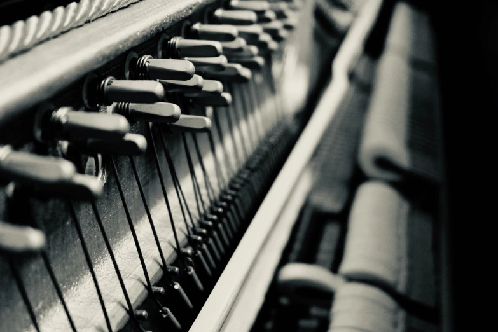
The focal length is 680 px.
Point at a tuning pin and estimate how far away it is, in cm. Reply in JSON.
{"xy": [79, 124], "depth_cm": 22.5}
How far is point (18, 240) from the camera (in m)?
0.192
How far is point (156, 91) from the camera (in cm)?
24.0
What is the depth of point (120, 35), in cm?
26.7
